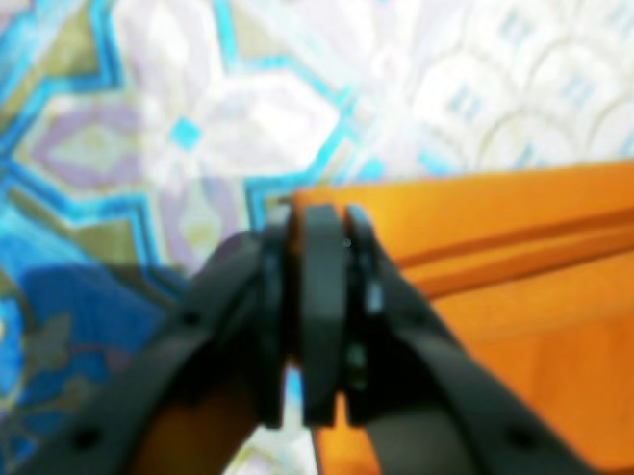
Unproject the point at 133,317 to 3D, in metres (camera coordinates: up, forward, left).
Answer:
(-0.022, 0.140, 0.050)

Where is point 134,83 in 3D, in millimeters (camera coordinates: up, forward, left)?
(40, 140, 48)

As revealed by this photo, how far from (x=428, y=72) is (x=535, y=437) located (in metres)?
0.120

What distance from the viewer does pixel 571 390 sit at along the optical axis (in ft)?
0.528

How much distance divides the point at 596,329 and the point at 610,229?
3.1 centimetres

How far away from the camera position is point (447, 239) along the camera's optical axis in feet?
0.492

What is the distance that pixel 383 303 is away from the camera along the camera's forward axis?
3.57 inches

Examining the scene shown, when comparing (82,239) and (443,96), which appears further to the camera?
(443,96)

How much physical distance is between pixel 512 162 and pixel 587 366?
0.225 ft

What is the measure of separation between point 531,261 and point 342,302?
0.085m

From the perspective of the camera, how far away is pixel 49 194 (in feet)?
0.447

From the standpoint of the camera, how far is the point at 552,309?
15.5 cm

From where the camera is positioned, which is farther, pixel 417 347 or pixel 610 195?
pixel 610 195

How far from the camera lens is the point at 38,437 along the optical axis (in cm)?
13.5

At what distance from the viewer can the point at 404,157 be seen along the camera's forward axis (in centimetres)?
15.7

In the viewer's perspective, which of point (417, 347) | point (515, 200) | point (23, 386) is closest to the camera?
point (417, 347)

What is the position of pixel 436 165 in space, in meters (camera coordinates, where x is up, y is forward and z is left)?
(0.021, 0.159, -0.036)

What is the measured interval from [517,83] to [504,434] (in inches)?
5.09

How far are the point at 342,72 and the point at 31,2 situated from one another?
0.082 meters

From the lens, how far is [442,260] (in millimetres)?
149

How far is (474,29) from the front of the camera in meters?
0.161

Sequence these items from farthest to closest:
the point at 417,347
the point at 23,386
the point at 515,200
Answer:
the point at 515,200, the point at 23,386, the point at 417,347
